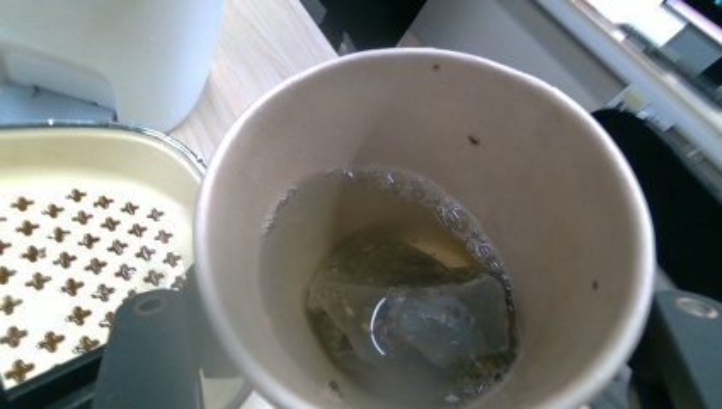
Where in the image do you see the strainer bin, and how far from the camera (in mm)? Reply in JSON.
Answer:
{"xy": [77, 247], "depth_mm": 154}

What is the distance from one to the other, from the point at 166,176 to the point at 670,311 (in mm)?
187

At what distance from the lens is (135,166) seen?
0.570ft

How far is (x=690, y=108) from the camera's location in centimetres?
103.9

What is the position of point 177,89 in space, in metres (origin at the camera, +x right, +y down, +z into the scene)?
(-0.148, -0.093, 0.299)

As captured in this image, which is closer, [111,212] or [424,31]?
[111,212]

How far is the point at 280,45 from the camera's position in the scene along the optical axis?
1.609ft

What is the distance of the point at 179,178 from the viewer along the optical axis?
175 mm

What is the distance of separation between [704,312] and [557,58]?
1.498 metres

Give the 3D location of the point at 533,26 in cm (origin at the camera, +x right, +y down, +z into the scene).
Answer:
(63.9, -65.4, 135.4)

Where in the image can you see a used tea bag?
(418,321)

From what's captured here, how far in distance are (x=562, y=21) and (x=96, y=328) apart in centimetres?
153.4

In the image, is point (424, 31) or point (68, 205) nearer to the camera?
point (68, 205)

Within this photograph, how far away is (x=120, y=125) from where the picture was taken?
0.552ft

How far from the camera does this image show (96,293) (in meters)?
0.147

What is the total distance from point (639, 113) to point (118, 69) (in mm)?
1359

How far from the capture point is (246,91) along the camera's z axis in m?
0.411

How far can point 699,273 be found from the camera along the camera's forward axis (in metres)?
0.666

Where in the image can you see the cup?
(426,230)

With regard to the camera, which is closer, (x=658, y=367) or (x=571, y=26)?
(x=658, y=367)
